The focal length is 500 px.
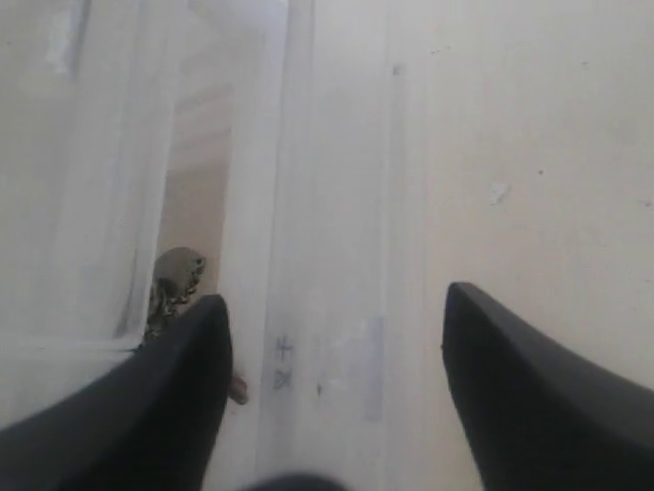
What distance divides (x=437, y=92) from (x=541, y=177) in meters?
0.078

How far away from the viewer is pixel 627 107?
0.716ft

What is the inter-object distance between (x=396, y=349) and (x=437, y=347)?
0.493ft

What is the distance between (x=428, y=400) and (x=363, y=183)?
12.1 centimetres

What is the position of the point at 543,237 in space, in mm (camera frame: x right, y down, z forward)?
(97, 7, 226)

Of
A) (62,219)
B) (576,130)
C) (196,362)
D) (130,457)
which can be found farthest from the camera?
(576,130)

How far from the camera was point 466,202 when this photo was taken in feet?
0.827

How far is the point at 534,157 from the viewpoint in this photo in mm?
237

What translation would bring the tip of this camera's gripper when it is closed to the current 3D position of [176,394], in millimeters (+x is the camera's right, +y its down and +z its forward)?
(-27, -3, -34)

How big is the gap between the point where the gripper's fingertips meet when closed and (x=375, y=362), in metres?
0.144

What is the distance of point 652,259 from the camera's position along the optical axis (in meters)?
0.200

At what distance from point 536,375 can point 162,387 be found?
2.34 inches

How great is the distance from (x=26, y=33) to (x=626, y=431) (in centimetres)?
17.8

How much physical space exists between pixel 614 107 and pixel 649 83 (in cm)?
1.6

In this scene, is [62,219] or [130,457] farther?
[62,219]

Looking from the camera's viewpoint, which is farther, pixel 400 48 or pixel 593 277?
pixel 400 48

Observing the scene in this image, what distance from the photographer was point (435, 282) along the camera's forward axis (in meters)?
0.252

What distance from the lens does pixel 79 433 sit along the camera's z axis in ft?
0.208

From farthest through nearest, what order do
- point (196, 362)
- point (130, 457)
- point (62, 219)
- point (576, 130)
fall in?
point (576, 130) > point (62, 219) > point (196, 362) > point (130, 457)

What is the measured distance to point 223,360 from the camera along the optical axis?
119 mm

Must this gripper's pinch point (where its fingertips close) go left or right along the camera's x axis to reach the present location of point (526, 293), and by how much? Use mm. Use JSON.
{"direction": "right", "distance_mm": 88}

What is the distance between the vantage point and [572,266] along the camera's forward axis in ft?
0.708

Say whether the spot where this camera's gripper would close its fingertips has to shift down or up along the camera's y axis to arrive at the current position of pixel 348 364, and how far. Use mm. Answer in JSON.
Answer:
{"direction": "down", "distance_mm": 41}

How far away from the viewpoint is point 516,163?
24.2cm

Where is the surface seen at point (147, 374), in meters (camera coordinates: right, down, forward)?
(-0.029, 0.025, 0.082)

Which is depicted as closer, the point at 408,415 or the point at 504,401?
the point at 504,401

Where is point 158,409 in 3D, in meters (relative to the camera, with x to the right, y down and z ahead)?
(-0.025, 0.028, 0.077)
